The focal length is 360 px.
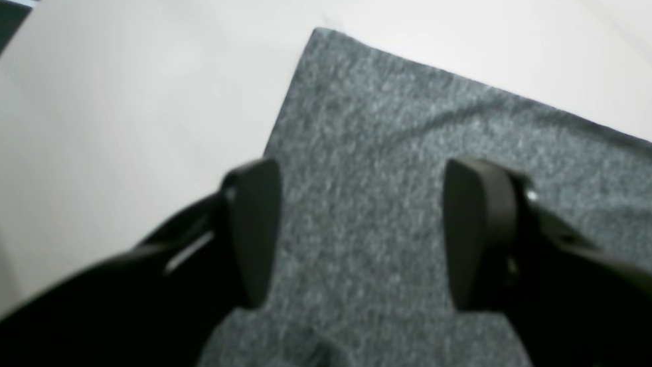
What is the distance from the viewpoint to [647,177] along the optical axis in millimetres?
224

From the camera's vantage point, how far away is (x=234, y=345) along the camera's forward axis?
17.9cm

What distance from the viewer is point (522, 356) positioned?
0.629 ft

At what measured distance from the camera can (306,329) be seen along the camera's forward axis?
0.597 ft

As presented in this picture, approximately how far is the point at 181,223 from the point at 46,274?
0.496 ft

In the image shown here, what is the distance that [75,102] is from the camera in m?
0.219

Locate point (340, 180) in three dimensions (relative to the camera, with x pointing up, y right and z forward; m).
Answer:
(0.001, 0.009, 0.214)

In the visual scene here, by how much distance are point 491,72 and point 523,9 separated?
74 mm

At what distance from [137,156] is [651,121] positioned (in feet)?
1.180

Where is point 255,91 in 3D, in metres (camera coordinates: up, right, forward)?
(0.055, -0.042, 0.230)

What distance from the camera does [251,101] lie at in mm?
227

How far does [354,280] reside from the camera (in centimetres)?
19.3

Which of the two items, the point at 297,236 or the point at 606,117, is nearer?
the point at 297,236

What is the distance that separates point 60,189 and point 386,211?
0.173 meters

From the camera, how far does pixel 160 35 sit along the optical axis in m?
0.239

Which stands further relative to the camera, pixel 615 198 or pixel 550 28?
pixel 550 28

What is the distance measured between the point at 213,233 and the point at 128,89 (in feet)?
0.589

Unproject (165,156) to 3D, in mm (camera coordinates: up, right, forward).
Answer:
(14, -87, 211)

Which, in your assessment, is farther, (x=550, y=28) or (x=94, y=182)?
(x=550, y=28)

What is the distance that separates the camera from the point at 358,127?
0.225 m
